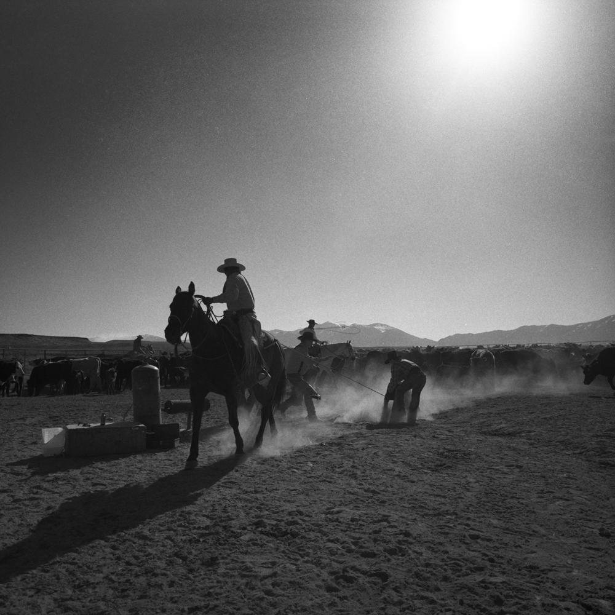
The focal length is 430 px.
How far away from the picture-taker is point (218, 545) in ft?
12.6

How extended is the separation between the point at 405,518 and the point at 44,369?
24024 millimetres

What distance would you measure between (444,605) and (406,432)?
6.80 metres

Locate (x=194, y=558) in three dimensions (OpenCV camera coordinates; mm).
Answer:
(-944, 2091, 3602)

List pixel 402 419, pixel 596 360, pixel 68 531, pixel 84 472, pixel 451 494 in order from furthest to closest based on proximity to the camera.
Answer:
pixel 596 360, pixel 402 419, pixel 84 472, pixel 451 494, pixel 68 531

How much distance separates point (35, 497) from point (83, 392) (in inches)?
868

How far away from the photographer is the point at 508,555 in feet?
11.7

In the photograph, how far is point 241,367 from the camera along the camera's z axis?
25.1ft

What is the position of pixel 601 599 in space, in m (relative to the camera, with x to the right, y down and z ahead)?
(1.96, 1.95, 2.88)

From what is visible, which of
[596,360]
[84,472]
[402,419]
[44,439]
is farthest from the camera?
[596,360]

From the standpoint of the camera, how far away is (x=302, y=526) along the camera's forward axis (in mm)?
4258

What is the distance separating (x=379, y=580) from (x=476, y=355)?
21.4 m

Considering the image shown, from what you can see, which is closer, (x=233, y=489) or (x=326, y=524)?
(x=326, y=524)

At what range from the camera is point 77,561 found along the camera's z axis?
3.55 meters

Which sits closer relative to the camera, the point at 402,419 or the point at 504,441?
the point at 504,441

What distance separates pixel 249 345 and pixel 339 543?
449 cm

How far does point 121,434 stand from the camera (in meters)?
7.66

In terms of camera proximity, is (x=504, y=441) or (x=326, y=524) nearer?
(x=326, y=524)

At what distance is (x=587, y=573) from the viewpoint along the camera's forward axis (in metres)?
3.26

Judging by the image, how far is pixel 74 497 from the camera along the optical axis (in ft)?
17.0

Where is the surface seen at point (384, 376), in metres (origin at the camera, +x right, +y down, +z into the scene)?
(4.65, 4.17, 26.06)

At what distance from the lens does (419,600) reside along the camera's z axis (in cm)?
295

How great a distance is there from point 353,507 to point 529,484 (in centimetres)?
248
